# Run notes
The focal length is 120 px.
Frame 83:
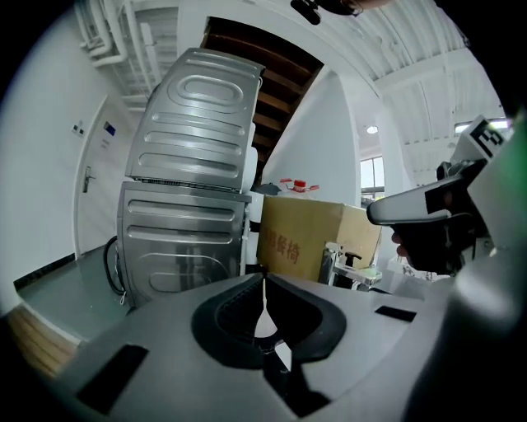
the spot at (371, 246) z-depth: 51.4 centimeters.
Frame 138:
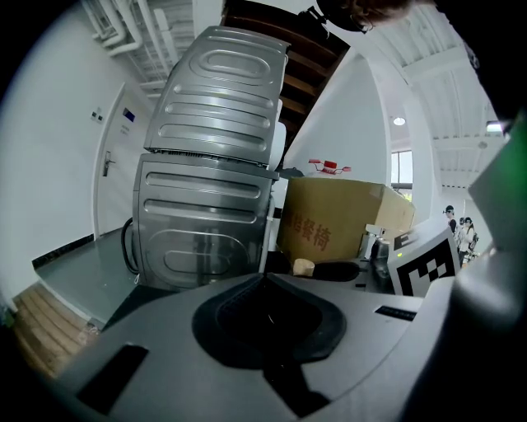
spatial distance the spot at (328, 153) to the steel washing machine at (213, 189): 128.2 centimeters.
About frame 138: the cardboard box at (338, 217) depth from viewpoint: 39.3 centimeters.
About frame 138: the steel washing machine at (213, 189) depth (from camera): 39.8 centimeters.
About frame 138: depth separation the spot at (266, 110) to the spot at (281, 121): 111.1 centimeters.
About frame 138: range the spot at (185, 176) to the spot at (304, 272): 43.0 centimeters.
